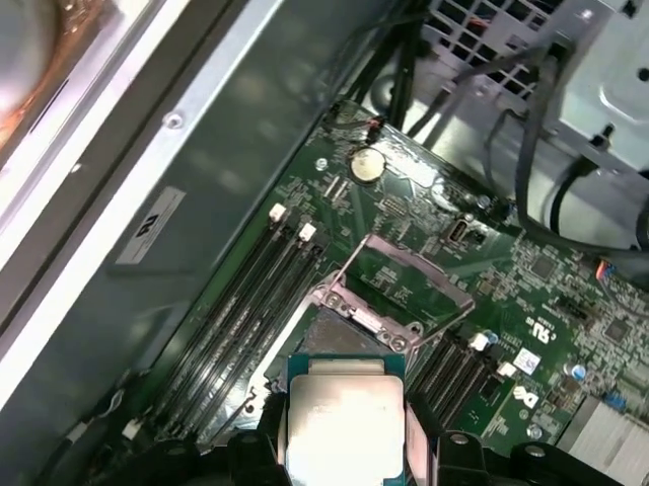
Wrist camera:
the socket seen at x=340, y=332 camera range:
239 mm.
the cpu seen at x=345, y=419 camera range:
150 mm.
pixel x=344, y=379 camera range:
153 mm.
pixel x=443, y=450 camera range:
103 mm.
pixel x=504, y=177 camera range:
261 mm.
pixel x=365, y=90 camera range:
267 mm.
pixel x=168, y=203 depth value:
136 mm.
